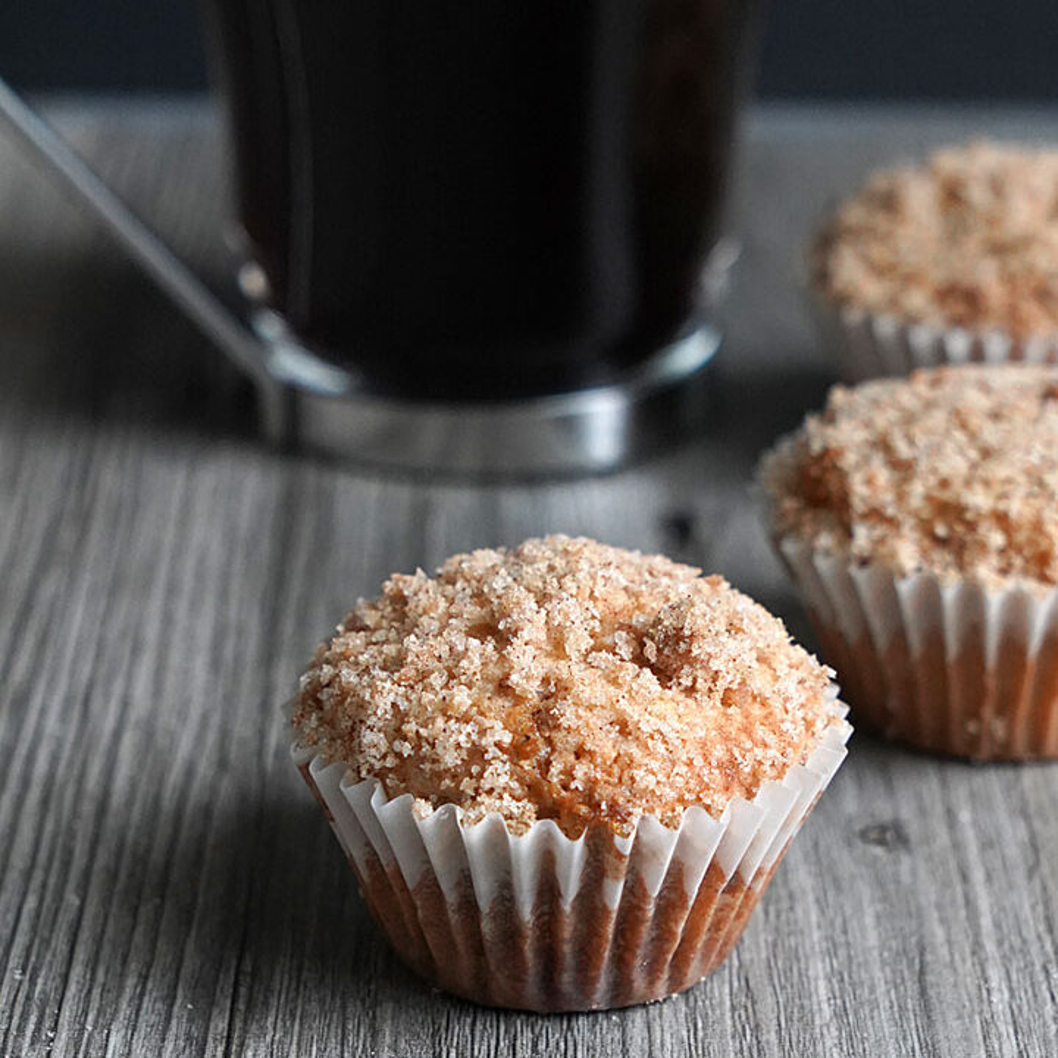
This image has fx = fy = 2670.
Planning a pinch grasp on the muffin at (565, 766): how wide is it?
Best guess: 2.6 inches.
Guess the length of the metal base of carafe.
I'd say 3.0 inches.
